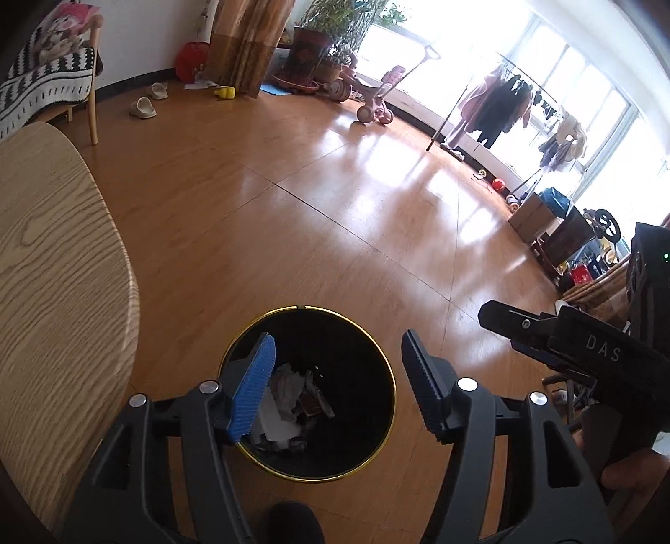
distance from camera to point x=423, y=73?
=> Roughly 204.4cm
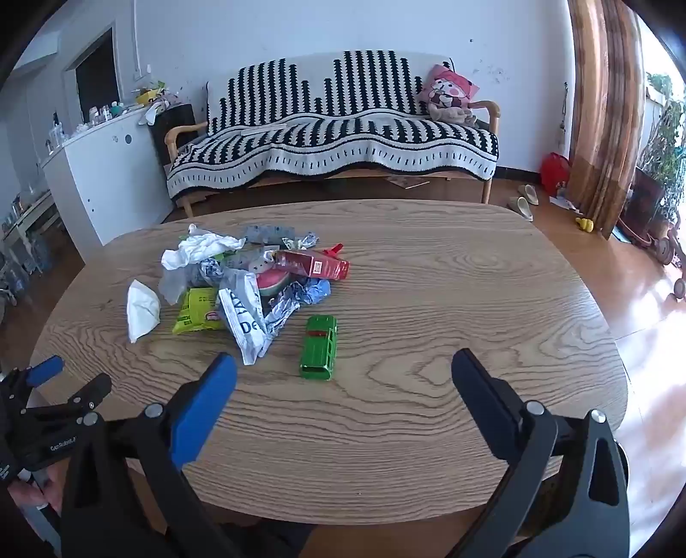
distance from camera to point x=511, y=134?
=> Roughly 151.3cm
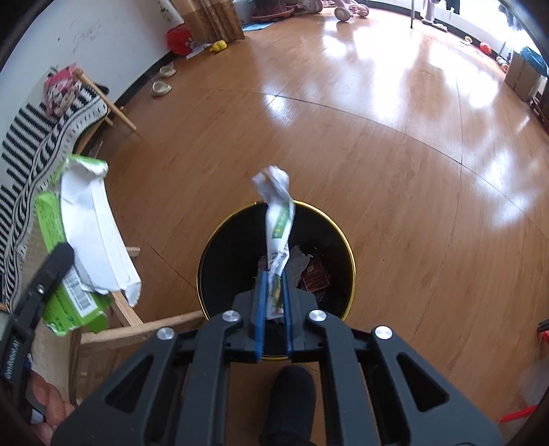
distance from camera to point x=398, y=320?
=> Roughly 42.6cm
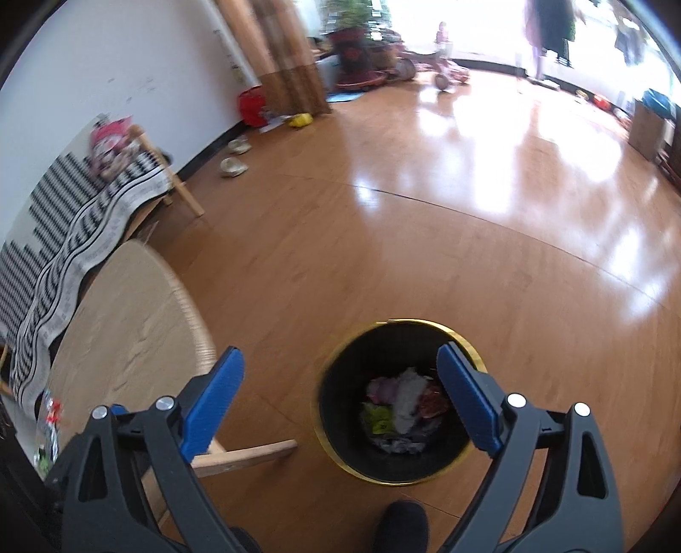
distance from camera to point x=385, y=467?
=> Roughly 35.2cm
